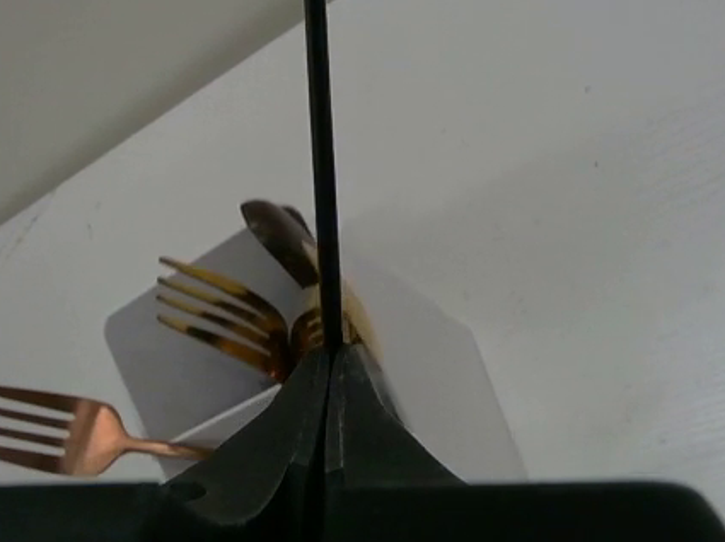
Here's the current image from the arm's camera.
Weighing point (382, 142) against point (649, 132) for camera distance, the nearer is point (649, 132).
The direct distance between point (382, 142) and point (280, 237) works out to 20 centimeters.
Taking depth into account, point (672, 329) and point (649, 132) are 9 centimeters apart.
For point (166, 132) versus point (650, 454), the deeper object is point (166, 132).
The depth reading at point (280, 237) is 19 centimeters.
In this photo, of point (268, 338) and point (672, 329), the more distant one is point (672, 329).
